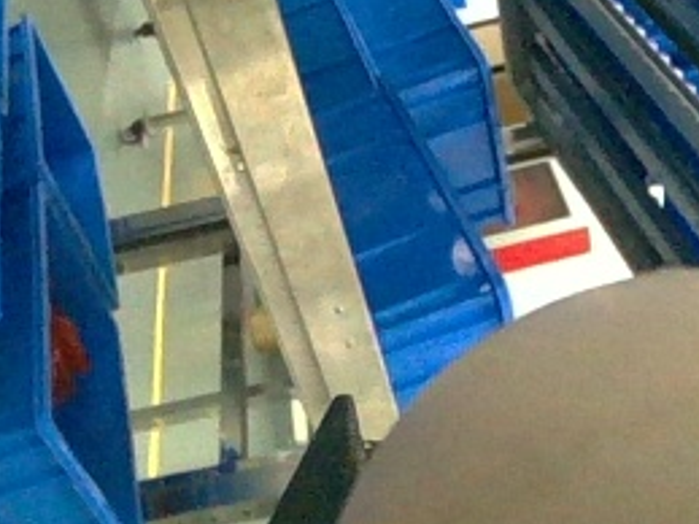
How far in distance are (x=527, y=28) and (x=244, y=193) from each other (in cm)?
115.1

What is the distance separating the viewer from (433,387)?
0.094m

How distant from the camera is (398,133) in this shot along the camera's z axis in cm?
146.0

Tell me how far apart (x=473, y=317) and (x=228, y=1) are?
1.688ft

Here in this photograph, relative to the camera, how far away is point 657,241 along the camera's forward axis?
1.669 meters

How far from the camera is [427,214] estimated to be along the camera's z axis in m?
1.331

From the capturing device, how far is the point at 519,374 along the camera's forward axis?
86mm

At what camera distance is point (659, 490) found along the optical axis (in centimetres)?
7.4

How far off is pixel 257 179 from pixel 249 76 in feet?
0.376

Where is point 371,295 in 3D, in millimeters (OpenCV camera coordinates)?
(24, 37, 1261)

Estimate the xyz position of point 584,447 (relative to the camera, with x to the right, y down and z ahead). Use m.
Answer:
(0.017, 0.013, 0.078)

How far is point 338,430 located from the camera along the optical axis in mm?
110

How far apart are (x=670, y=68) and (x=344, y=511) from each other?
1.468 metres

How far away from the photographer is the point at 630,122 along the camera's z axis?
162.2 centimetres

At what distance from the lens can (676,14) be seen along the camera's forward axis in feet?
4.234

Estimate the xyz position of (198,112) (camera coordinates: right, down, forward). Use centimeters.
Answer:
(-12.9, -12.9, 91.9)
